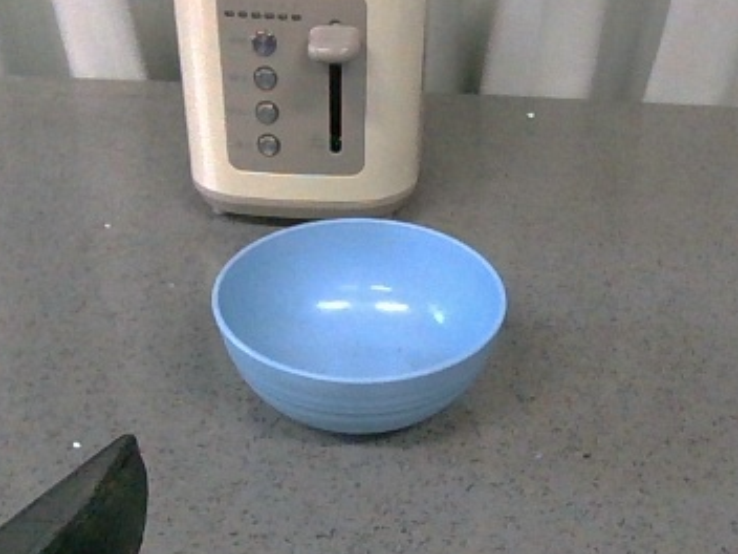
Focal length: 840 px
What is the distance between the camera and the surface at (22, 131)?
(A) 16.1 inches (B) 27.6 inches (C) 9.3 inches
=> (B) 27.6 inches
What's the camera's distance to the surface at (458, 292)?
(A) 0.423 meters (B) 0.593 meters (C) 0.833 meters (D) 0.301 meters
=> (A) 0.423 meters
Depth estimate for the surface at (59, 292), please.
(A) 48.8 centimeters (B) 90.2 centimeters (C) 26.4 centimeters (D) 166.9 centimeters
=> (A) 48.8 centimeters
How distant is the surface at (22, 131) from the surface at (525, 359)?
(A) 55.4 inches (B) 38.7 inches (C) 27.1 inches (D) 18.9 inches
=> (D) 18.9 inches
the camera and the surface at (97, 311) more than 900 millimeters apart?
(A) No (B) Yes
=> (A) No
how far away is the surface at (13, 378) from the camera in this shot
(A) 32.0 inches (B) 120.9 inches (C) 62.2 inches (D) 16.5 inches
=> (D) 16.5 inches
